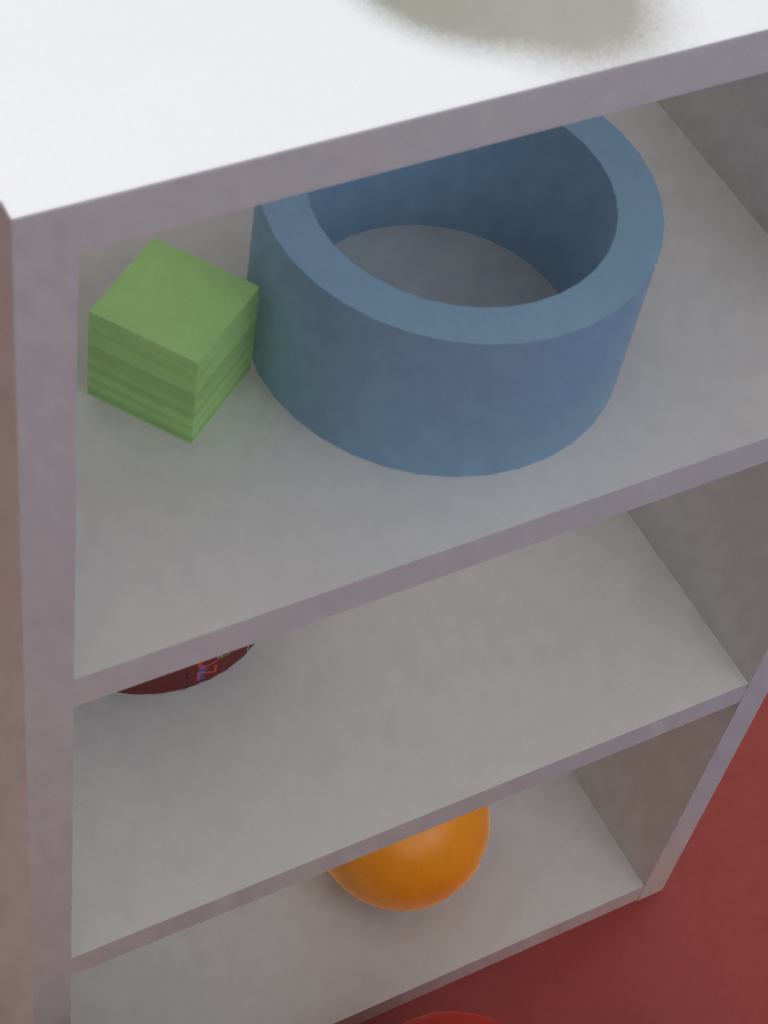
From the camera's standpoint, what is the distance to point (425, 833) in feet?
2.220

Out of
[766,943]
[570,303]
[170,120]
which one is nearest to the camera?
[170,120]

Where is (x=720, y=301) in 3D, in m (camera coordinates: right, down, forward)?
(0.091, -0.057, 0.524)

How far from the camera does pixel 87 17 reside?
341mm

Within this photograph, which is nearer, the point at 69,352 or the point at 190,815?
the point at 69,352

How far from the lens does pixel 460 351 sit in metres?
0.439

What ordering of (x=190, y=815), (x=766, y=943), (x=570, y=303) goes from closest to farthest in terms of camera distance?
(x=570, y=303), (x=190, y=815), (x=766, y=943)

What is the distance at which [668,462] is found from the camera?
48.7 centimetres

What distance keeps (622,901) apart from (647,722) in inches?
6.00

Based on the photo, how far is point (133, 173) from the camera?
1.046 ft

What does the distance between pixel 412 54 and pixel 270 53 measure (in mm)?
26

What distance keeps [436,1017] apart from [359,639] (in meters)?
0.134

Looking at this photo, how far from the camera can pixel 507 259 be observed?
20.61 inches

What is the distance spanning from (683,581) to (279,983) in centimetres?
20.6

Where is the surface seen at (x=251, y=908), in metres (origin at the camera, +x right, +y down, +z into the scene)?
(-0.048, 0.145, 0.710)

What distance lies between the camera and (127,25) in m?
0.341

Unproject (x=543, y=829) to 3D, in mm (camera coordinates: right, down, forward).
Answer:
(61, 122, 746)

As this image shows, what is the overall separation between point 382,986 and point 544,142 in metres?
0.337

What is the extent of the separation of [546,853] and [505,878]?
0.020 m

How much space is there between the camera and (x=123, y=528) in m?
0.452

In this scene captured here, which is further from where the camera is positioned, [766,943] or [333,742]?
[766,943]

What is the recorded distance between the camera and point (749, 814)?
2.544ft
